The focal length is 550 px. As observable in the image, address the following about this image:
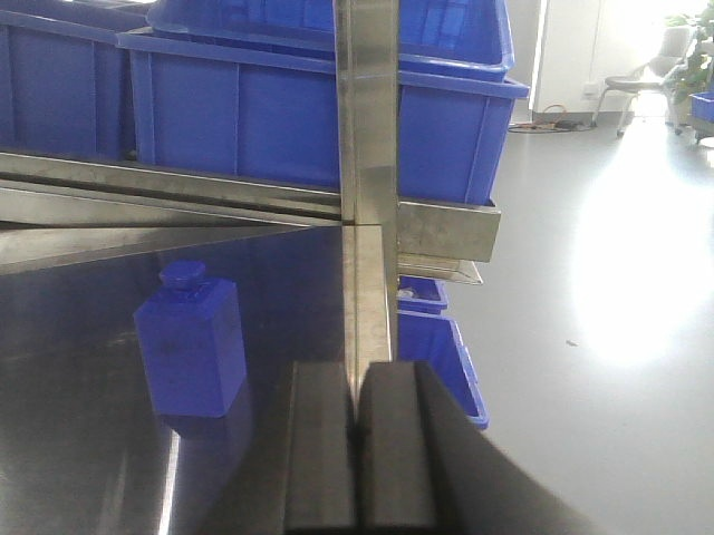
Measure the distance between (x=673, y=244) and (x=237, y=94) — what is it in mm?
2090

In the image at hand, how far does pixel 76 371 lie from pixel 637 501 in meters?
1.150

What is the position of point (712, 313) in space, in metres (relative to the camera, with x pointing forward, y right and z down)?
(1.729, 1.105, 0.203)

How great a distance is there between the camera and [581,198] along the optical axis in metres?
2.712

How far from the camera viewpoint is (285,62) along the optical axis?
1.989 ft

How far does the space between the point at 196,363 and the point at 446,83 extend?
429 mm

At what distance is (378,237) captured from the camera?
0.583 meters

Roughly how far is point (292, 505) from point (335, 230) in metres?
0.538

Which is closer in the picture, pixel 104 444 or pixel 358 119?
pixel 104 444

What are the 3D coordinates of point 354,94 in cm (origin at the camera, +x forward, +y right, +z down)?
(55.7, -0.2, -15.6)

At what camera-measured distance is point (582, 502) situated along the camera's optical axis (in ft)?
3.728

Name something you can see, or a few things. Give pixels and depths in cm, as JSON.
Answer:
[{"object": "block", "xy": [192, 340], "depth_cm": 30.3}]

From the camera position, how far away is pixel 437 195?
26.22 inches

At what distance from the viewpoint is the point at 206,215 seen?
63.0cm

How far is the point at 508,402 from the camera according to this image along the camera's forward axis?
4.620ft

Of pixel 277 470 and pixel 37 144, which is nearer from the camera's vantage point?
pixel 277 470

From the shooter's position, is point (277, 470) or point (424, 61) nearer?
point (277, 470)

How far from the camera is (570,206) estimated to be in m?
2.629
